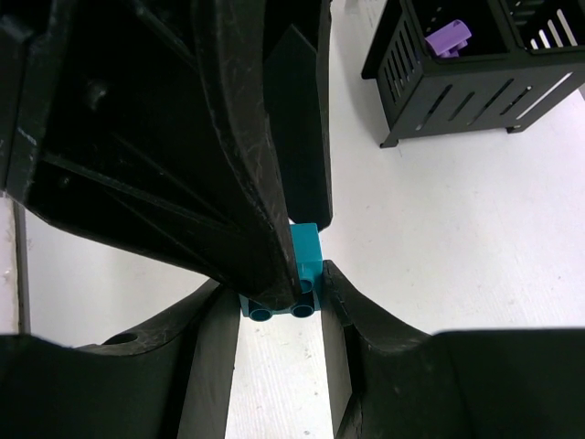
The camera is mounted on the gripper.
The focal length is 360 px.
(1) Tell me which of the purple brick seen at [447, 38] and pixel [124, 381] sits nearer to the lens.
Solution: Pixel [124, 381]
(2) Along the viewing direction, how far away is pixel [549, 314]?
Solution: 38.6 cm
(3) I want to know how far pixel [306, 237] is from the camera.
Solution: 13.3 cm
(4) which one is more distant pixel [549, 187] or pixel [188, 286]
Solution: Pixel [549, 187]
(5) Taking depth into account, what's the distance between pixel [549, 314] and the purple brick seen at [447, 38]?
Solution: 30.5 cm
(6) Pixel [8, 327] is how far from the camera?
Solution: 34.5 cm
